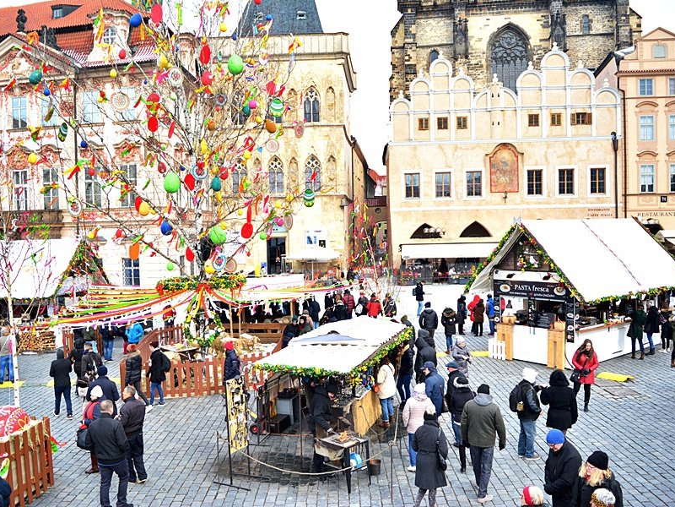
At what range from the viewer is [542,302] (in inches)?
746

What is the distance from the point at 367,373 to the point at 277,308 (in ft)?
41.5

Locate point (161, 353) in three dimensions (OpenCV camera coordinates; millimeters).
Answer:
(-3721, 2115, 13779)

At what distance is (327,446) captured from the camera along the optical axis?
9468 mm

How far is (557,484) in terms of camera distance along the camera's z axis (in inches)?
272

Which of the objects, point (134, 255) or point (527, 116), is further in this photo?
point (527, 116)

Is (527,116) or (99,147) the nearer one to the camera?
(99,147)

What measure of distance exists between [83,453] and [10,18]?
39.1 m

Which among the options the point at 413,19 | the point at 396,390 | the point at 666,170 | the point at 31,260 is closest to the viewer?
the point at 396,390

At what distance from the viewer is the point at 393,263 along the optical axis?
41.3 metres

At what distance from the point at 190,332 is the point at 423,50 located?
4372 cm

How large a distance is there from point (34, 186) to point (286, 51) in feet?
55.2

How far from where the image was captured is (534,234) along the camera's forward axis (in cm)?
1723

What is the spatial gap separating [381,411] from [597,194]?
1311 inches

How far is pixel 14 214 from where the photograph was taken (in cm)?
3140

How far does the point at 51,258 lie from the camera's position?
22.5 meters

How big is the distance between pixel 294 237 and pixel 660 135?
78.0ft

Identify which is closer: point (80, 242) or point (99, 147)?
point (80, 242)

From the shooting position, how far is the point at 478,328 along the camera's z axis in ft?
72.1

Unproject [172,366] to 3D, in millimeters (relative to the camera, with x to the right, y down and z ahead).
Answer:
(-3708, 2532, 14647)

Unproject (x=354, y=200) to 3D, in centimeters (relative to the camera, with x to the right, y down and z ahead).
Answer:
(117, -357, 4416)

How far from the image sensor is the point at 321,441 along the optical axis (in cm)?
953

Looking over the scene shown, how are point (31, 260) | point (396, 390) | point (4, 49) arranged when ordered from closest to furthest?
point (396, 390)
point (31, 260)
point (4, 49)
